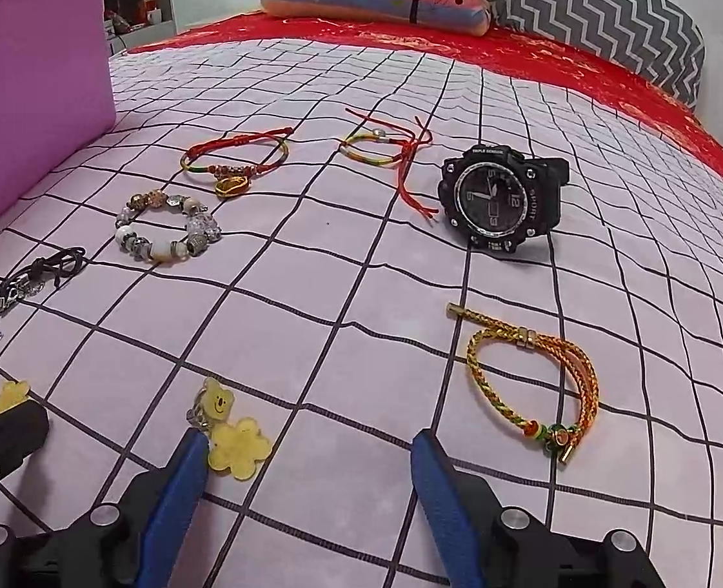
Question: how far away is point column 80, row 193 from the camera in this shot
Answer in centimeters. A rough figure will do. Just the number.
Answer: 22

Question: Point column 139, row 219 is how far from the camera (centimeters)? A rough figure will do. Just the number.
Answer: 20

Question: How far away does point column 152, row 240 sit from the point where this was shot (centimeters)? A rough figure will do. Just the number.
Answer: 19

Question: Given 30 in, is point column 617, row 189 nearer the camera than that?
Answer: yes

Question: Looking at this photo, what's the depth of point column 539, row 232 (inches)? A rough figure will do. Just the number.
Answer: 7

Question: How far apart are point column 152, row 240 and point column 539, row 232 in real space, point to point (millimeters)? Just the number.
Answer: 200

